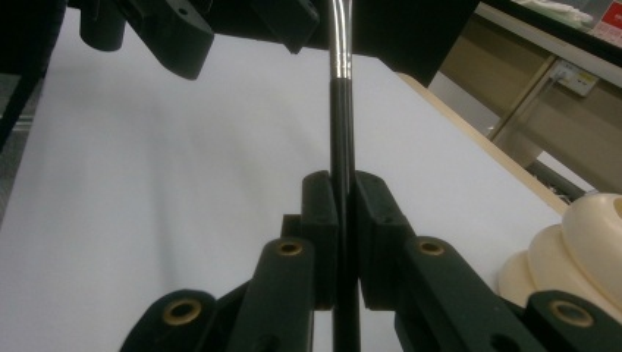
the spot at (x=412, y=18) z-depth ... 103 centimetres.
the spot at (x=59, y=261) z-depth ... 17 centimetres.
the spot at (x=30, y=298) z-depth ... 15 centimetres.
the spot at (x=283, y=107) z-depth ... 37 centimetres.
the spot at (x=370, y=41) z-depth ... 101 centimetres.
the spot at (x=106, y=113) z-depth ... 27 centimetres.
